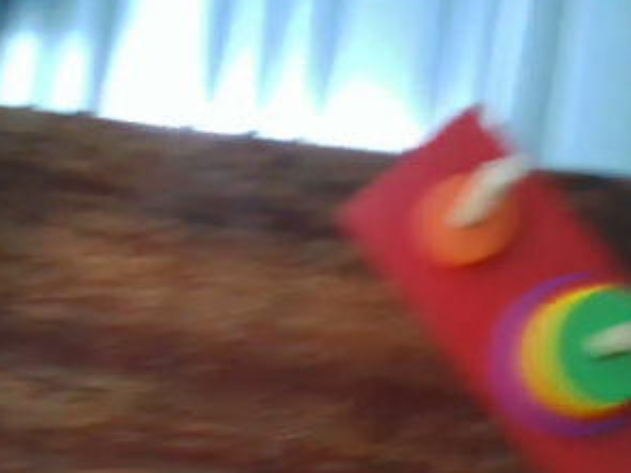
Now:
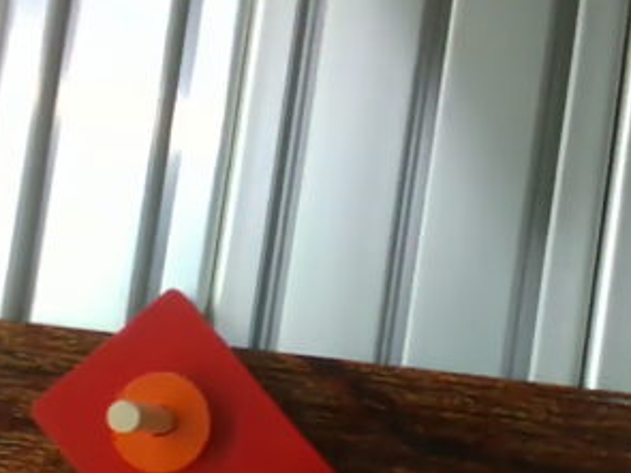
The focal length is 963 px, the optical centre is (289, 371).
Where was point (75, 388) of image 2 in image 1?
[379, 193]
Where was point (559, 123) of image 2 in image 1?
out of view
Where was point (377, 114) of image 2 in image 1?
out of view
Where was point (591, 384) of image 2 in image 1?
out of view
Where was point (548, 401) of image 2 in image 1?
out of view
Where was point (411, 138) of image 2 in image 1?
out of view
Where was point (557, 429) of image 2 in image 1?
out of view
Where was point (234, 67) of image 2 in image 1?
out of view
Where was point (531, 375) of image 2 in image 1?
out of view
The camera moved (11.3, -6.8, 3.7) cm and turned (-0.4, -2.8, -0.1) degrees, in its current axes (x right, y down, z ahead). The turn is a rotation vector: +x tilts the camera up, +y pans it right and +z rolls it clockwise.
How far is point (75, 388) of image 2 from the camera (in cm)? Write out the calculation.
Same point in image 1: (379, 193)
Lens distortion: small
Without the rotation = (379, 193) rotated by (0.4, 2.8, 0.1) degrees = (427, 185)
Parallax in x = 427 - 75 = 352 px
Pixels from centre = 427 - 289 = 138 px
Depth = (focal length * move right - pixels from centre * move ahead) / parallax = (963 * 11.3 - 138 * 3.7) / 352 = (10881.9 - 510.6) / 352 = 10371.3 / 352 = 29.5 cm
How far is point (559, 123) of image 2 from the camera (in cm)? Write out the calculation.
Same point in image 1: out of view, so can't triangulate
Depth by eye: about 30.6 cm
